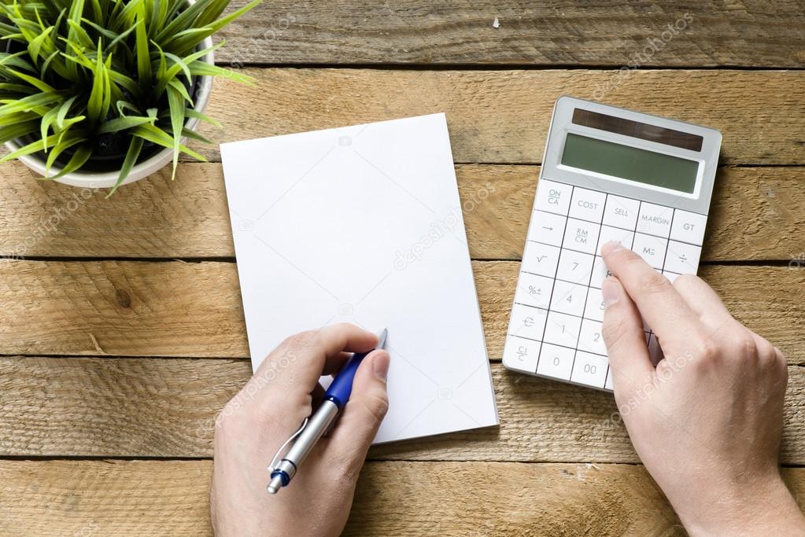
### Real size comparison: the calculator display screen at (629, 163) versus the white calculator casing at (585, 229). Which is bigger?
The white calculator casing.

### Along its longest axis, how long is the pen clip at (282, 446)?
Approx. 1.6 inches.

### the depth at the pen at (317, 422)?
Approx. 20.7 inches.

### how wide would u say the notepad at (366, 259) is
Approx. 6.8 inches.

